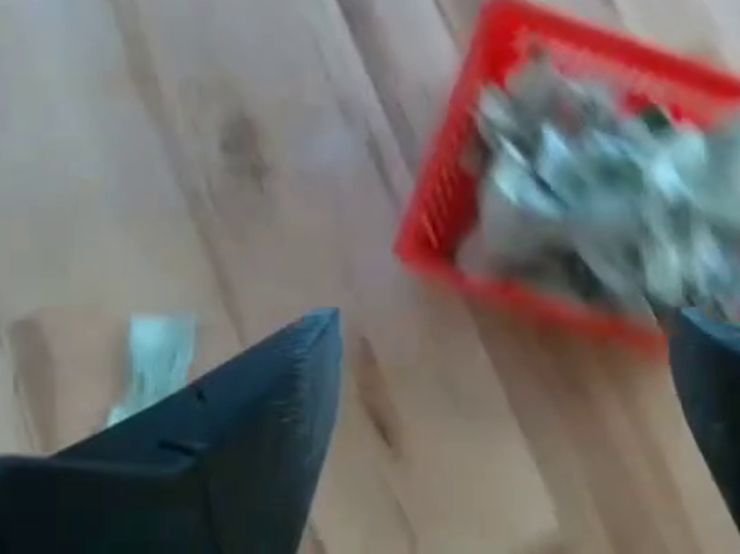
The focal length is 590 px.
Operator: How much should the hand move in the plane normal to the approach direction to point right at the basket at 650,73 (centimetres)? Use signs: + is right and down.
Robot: [6.9, -3.0]
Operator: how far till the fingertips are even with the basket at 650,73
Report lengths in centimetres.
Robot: 15.6
